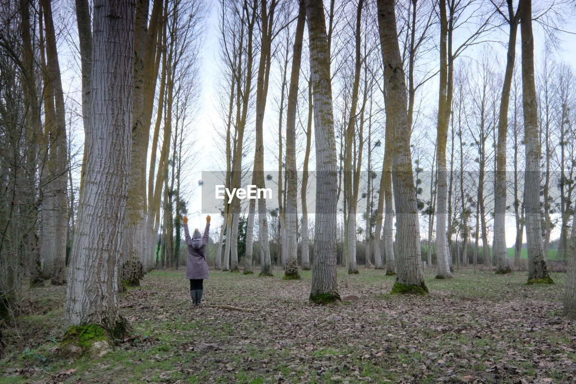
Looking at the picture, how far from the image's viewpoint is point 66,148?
1030 cm

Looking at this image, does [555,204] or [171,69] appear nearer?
[171,69]

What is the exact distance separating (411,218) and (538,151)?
206 inches

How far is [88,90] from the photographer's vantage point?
8055 millimetres

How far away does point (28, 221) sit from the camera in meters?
6.75

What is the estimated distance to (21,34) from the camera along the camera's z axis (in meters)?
8.89

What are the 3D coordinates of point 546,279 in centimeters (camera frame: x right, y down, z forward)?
(757, 255, 1113)

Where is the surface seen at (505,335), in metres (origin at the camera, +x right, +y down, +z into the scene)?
(2.85, 1.87, 4.98)

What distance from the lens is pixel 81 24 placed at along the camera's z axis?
324 inches

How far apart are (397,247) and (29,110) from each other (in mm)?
8615

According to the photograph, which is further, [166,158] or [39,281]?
[166,158]

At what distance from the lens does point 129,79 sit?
16.8 feet

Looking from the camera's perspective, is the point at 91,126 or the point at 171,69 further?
the point at 171,69

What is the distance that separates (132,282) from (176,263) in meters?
23.3

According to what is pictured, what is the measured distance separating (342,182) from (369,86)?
9587 mm

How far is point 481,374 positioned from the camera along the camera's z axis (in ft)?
12.0

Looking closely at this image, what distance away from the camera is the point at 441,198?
14828 millimetres

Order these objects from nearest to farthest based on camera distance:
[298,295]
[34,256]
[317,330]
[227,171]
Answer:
[317,330]
[34,256]
[298,295]
[227,171]

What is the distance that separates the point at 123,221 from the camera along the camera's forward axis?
496cm

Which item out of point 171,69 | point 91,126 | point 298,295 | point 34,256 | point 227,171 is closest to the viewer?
point 91,126

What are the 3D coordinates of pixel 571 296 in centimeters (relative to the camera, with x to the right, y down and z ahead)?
(430, 158, 577)

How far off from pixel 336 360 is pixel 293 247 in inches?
510

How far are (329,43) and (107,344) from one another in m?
15.2
